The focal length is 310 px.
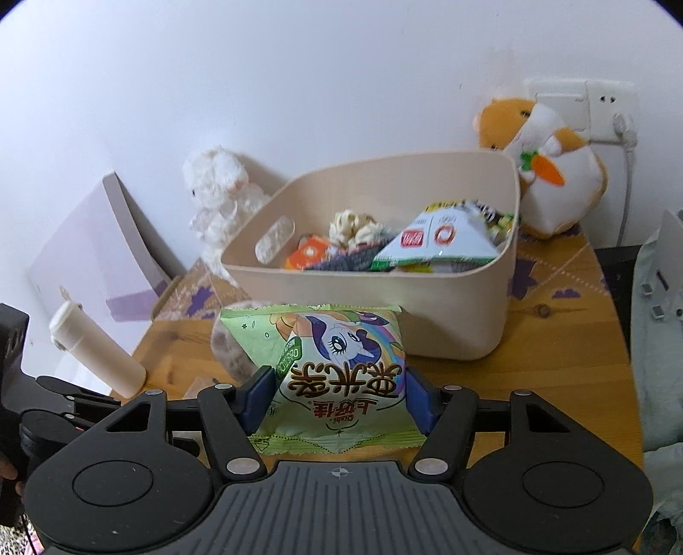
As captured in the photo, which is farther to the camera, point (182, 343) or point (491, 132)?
point (182, 343)

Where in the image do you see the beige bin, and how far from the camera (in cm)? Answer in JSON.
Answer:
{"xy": [384, 299], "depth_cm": 22.6}

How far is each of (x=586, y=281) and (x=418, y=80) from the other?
12.00 inches

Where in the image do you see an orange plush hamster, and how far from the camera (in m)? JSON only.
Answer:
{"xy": [542, 179], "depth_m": 0.267}

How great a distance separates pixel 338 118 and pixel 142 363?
0.507 metres

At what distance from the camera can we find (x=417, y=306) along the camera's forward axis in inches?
8.62

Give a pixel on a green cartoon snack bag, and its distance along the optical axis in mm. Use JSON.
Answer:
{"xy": [333, 367], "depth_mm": 121}

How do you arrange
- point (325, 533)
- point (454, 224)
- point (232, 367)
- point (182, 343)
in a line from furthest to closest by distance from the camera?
1. point (182, 343)
2. point (232, 367)
3. point (454, 224)
4. point (325, 533)

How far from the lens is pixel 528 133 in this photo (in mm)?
254

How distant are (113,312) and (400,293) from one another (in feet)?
3.169

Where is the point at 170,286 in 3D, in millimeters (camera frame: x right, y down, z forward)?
(-360, -28, 620)

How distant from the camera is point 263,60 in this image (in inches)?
13.42

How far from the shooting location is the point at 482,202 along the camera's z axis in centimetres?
32.2

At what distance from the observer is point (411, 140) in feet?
1.266

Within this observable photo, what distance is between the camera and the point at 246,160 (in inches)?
18.74

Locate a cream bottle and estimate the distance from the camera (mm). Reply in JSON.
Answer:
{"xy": [94, 354], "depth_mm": 360}

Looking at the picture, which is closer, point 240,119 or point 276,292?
point 276,292

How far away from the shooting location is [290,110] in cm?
39.5

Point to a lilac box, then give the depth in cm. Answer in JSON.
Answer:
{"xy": [86, 248], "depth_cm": 68.3}

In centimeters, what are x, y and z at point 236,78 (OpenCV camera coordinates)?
(-14.9, -32.3, 36.7)

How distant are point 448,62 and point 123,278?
0.826 meters

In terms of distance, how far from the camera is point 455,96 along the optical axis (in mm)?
320
